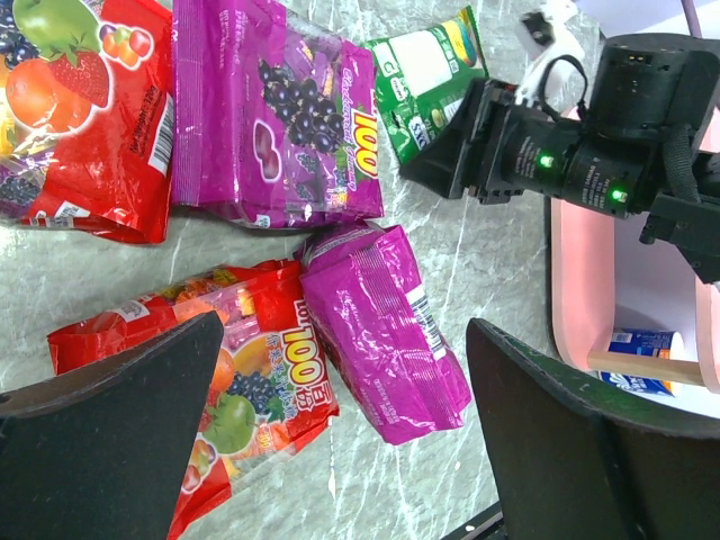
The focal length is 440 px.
sideways alignment to the green candy bag near (429,66) - Right: 72 mm
depth of the back red bag near (86,107) - 220 mm
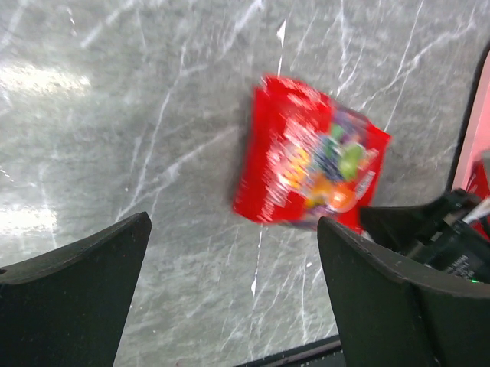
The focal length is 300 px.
sideways alignment to the red candy bag near (315,156) - Right: 79 mm
depth of the red candy bag near (315,156) - 313 mm
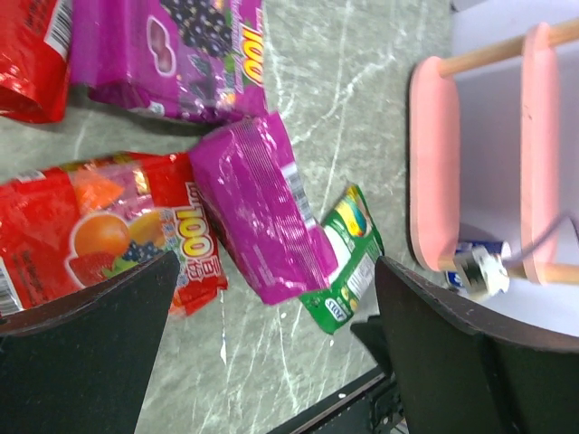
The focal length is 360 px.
sideways alignment to the green candy bag near (350,230) - Right: 88 mm
depth of the green candy bag near (350,230) - 482 mm
